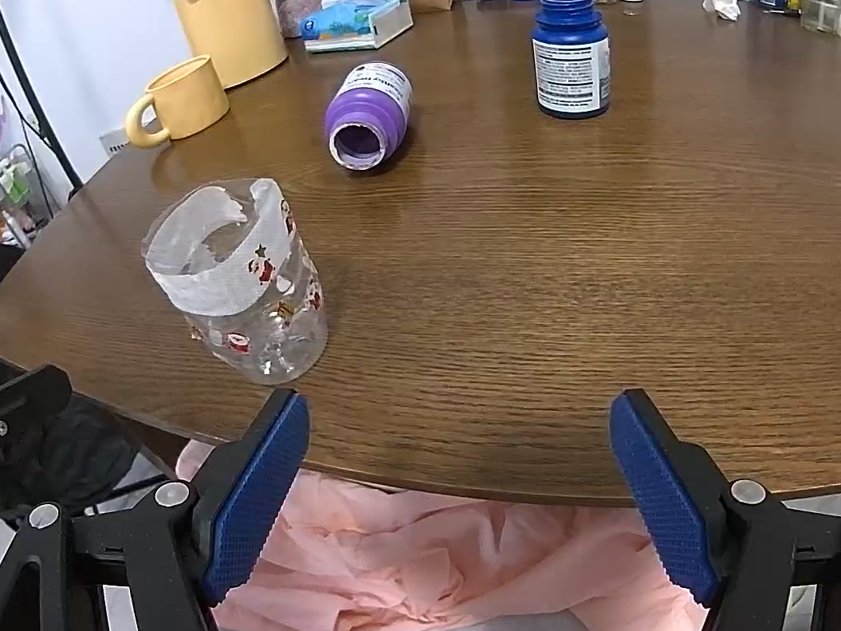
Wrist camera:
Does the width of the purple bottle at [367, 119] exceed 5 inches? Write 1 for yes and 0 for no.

0

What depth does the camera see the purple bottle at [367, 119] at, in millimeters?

I'd estimate 334 millimeters.

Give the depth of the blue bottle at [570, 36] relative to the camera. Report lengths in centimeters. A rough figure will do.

Looks like 34 centimeters.

